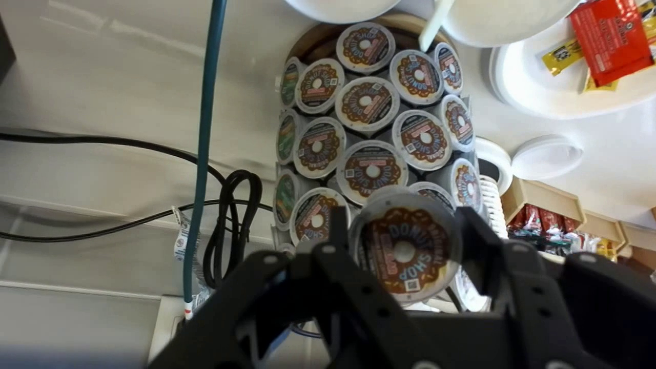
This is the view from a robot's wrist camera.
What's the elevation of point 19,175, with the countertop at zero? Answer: About 6.4 cm
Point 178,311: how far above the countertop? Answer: About 21.4 cm
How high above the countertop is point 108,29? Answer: About 0.0 cm
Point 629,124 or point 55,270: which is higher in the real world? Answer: Point 55,270
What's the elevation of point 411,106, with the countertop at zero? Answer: About 11.2 cm
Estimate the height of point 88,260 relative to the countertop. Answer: About 16.0 cm
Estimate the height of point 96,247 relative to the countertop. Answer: About 14.2 cm
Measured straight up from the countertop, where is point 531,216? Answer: About 5.9 cm
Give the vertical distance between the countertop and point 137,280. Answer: About 17.9 cm
